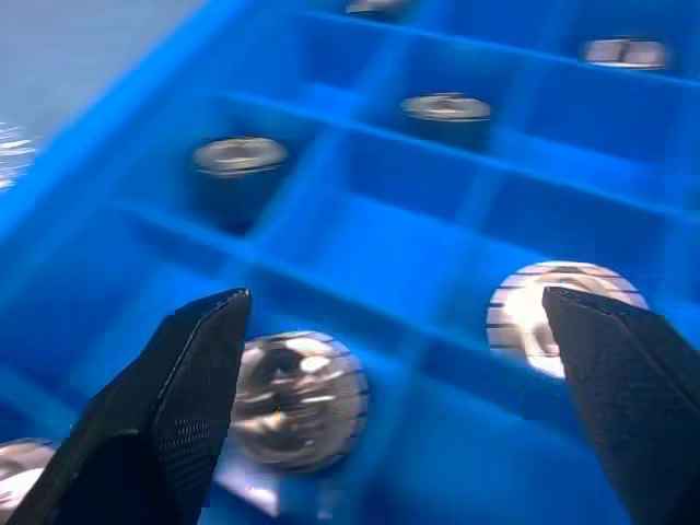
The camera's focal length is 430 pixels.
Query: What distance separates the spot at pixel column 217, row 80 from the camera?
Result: Around 15.2 cm.
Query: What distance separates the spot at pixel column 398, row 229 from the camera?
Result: Around 16.0 cm.
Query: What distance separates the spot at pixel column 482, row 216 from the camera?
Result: Around 13.8 cm.
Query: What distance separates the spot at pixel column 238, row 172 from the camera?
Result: Around 14.1 cm.
